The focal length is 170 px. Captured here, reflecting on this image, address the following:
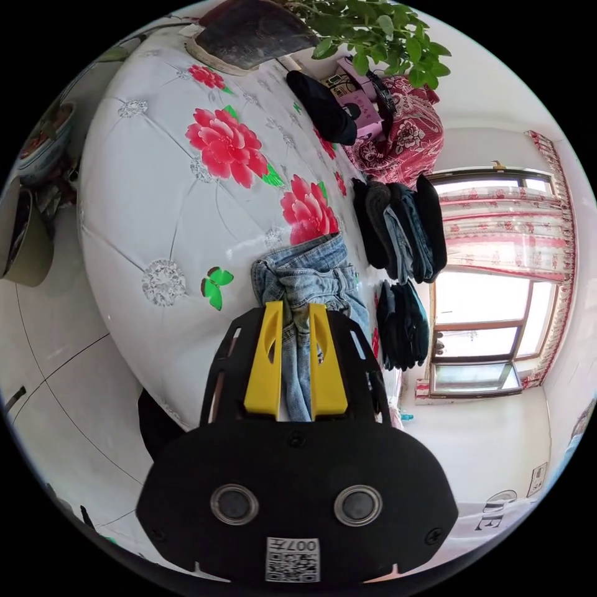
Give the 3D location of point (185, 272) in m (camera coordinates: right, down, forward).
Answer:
(-0.107, -0.028, 0.138)

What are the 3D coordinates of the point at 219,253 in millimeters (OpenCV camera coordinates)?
(-87, -53, 171)

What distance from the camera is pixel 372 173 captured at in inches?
35.30

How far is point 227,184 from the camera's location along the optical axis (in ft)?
0.59

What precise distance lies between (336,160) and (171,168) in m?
0.64

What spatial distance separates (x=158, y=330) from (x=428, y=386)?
3.46 metres

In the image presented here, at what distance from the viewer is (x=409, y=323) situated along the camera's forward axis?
0.75 meters

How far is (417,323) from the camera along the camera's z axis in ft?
2.43

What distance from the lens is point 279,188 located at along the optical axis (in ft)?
0.87

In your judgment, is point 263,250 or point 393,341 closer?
point 263,250

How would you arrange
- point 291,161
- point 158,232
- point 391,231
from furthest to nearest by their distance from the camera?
point 391,231, point 291,161, point 158,232

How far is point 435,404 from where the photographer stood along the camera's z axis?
2110 millimetres

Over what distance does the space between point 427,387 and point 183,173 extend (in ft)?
11.59

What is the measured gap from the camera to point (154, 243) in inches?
4.51

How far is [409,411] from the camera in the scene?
228.8 cm

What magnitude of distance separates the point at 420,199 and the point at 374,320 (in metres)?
0.54

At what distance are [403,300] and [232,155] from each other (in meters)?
0.93

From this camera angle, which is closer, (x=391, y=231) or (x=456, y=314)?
(x=391, y=231)

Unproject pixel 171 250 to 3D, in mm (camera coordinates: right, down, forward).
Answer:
(-116, -47, 128)

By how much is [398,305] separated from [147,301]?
3.144 ft

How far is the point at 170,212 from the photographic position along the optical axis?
12.4 centimetres

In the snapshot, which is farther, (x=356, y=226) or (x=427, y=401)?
(x=427, y=401)

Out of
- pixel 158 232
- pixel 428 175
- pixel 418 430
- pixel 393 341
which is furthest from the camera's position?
pixel 418 430
